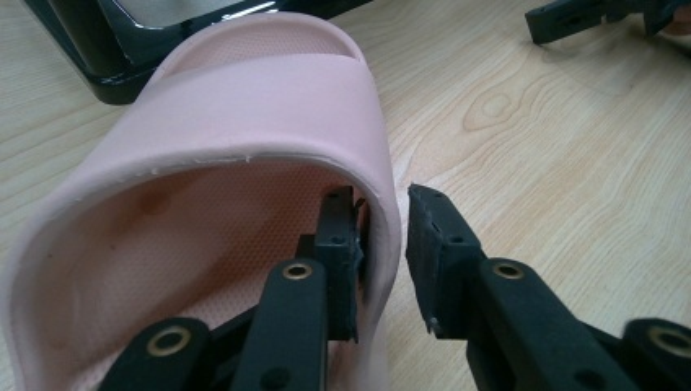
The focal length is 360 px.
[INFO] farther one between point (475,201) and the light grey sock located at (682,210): No light grey sock in this image
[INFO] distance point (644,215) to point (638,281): 40 millimeters
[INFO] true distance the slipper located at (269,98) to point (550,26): 239 millimeters
